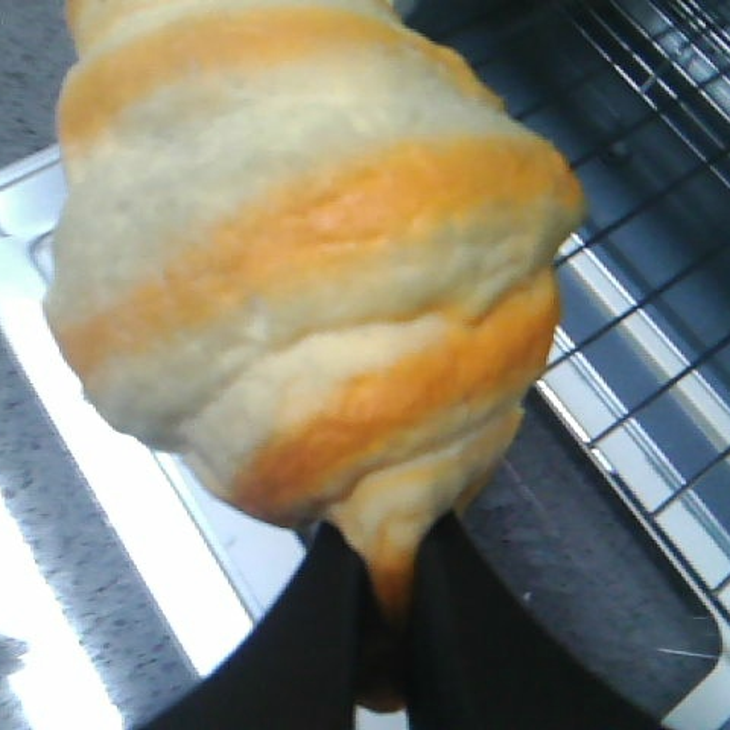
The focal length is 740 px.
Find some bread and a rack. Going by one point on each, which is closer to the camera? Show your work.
Bread: pixel (314, 257), depth ≈ 10.4 cm
Rack: pixel (724, 198), depth ≈ 29.5 cm
Compare the depths: 10.4 < 29.5
Answer: bread
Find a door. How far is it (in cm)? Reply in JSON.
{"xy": [133, 502], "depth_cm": 21.4}
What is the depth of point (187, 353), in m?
0.108
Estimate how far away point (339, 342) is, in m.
0.107
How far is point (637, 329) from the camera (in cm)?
26.2
